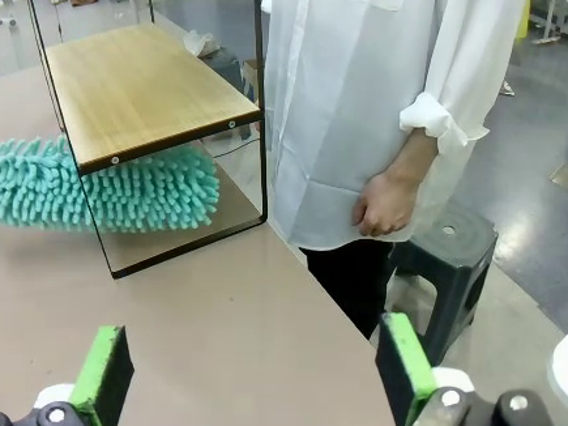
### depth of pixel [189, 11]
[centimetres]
About 424.2 cm.

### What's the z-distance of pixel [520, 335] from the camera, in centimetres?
About 143.4 cm.

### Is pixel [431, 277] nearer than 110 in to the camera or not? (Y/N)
Y.

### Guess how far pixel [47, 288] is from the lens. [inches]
About 20.0 in.

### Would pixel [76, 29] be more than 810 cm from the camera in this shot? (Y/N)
N.

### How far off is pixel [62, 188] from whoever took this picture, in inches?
About 19.1 in.

